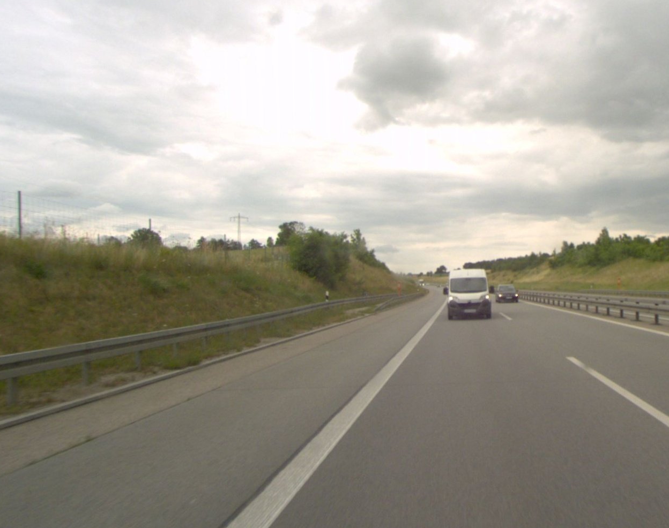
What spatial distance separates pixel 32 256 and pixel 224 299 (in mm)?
6375

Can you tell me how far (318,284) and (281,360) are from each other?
25829 mm

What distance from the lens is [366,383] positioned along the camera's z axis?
870 cm

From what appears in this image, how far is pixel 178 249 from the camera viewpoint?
779 inches

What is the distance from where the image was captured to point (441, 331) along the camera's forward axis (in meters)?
17.7

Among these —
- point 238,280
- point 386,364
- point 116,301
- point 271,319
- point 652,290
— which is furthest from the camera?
point 652,290

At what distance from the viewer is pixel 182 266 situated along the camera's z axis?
63.7 ft

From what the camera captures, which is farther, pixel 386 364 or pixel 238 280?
pixel 238 280

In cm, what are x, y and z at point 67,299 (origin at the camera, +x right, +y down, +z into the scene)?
(-555, 83, 1261)

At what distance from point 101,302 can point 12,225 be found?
2647 millimetres

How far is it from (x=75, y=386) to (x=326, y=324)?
521 inches

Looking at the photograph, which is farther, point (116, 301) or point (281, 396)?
point (116, 301)

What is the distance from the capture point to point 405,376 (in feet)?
29.8

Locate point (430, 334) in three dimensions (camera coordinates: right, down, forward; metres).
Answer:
(3.40, 2.45, 16.59)

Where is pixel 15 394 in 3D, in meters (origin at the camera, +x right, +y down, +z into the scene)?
(-4.32, 1.90, 8.28)

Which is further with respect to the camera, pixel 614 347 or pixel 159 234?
pixel 159 234

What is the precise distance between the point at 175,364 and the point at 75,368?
294 centimetres

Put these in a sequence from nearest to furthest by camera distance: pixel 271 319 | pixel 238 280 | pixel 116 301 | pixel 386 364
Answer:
pixel 386 364 → pixel 116 301 → pixel 271 319 → pixel 238 280

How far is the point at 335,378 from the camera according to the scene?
9442 millimetres

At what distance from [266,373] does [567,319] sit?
14811mm

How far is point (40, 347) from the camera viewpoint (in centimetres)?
1026

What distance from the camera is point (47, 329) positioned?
432 inches

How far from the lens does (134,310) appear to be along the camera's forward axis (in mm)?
13920
